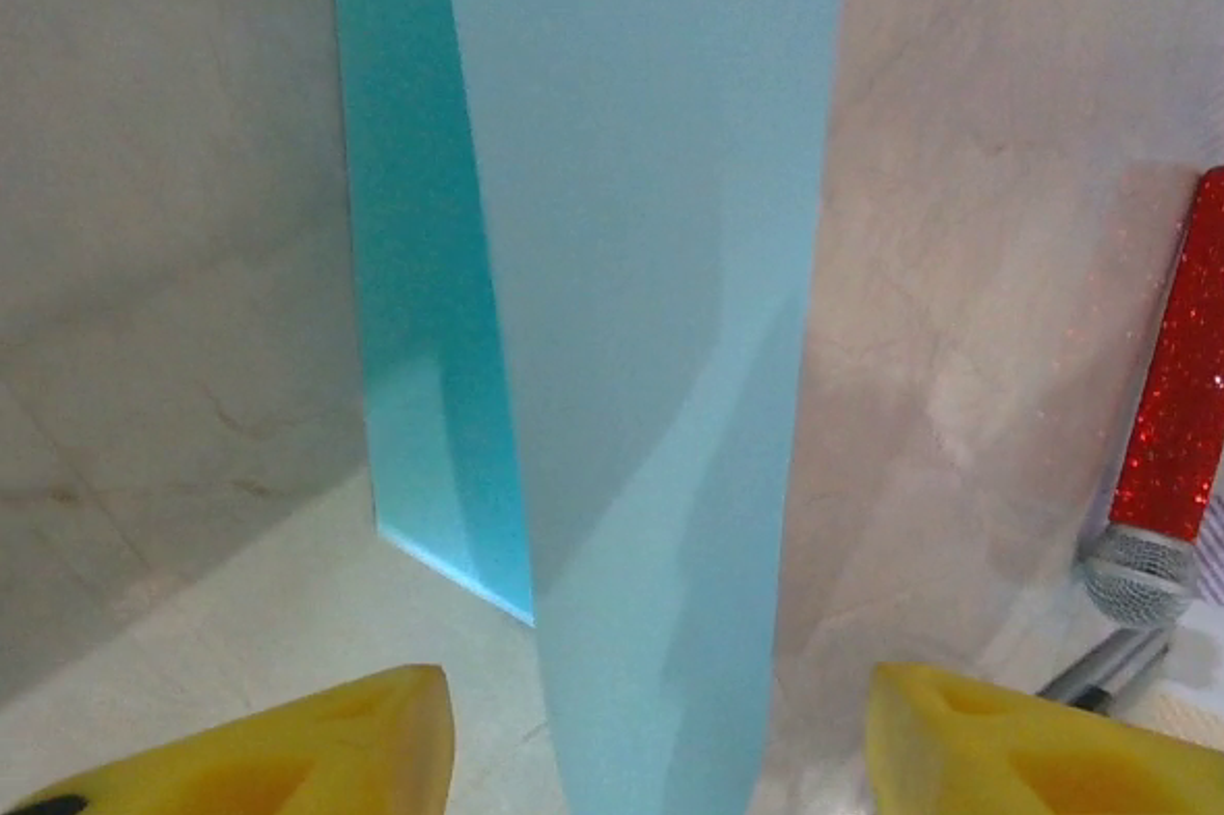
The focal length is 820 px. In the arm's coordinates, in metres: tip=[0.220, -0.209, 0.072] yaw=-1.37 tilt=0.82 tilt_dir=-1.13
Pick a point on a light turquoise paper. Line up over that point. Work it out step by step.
Light turquoise paper: pixel (650, 42)
Spot straight below the gripper: (414, 562)
Gap right in the image ≈ 0.049 m
Gap up in the image ≈ 0.080 m
Image right, in the arm's axes = (cos(yaw), sin(yaw)) = (cos(-1.37), sin(-1.37)) = (0.199, -0.980)
Image up, in the arm's axes = (-sin(yaw), cos(yaw)) = (0.980, 0.199)
Move = gap right * image right + gap up * image up = 0.049 * (0.199, -0.980) + 0.080 * (0.980, 0.199) = (0.088, -0.032) m
Goal = tip + move = (0.220, -0.209) + (0.088, -0.032) = (0.308, -0.241) m
Distance to move = sqrt(0.088^2 + (-0.032)^2) = 0.094 m
Lined up before moving (within 0.02 m)? 0.094 >= 0.02, so no
